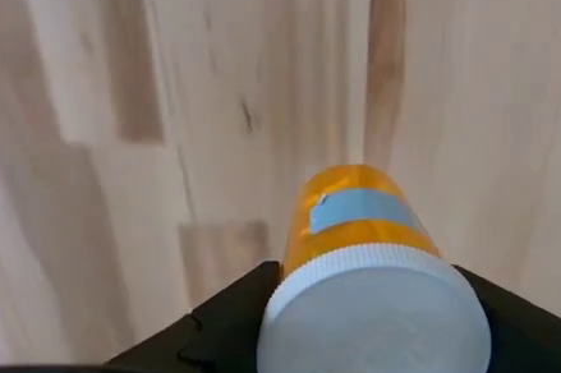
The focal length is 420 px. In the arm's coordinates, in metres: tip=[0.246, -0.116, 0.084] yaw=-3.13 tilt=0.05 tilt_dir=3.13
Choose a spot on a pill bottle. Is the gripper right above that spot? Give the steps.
Pill bottle: pixel (358, 211)
Going straight down, the gripper lands at: (366, 286)
Error right in the picture ≈ -0.004 m
Error up in the picture ≈ 0.024 m
Picture right, in the arm's axes = (cos(yaw), sin(yaw)) = (cos(-3.13), sin(-3.13)) = (-1.000, -0.012)
Picture up, in the arm's axes = (-sin(yaw), cos(yaw)) = (0.012, -1.000)
Move = error right * picture right + error up * picture up = -0.004 * (-1.000, -0.012) + 0.024 * (0.012, -1.000) = (0.004, -0.024) m
Goal = tip + move = (0.246, -0.116) + (0.004, -0.024) = (0.250, -0.140) m
Length of the move = sqrt(0.004^2 + (-0.024)^2) = 0.024 m
Lined up (within 0.02 m)? 0.024 >= 0.02, so no
